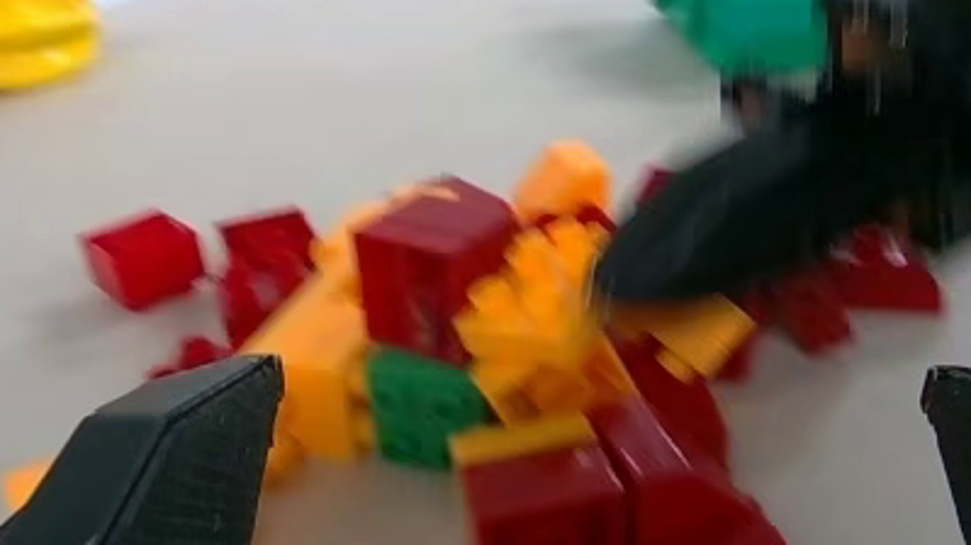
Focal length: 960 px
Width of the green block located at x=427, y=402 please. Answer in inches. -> Approx. 1.2 in
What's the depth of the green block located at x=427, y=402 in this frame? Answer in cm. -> Approx. 24.4 cm
